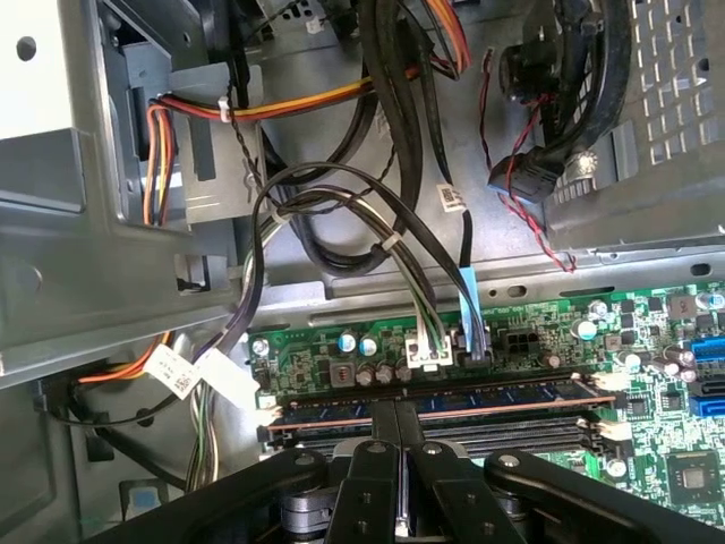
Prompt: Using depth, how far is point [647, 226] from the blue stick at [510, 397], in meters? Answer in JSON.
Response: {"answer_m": 0.092}

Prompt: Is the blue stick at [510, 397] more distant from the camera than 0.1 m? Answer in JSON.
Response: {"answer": true}

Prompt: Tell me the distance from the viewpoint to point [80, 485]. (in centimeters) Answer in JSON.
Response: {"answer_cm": 23.8}

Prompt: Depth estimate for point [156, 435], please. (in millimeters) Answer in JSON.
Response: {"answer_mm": 233}

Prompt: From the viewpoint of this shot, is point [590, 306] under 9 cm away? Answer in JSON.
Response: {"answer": false}

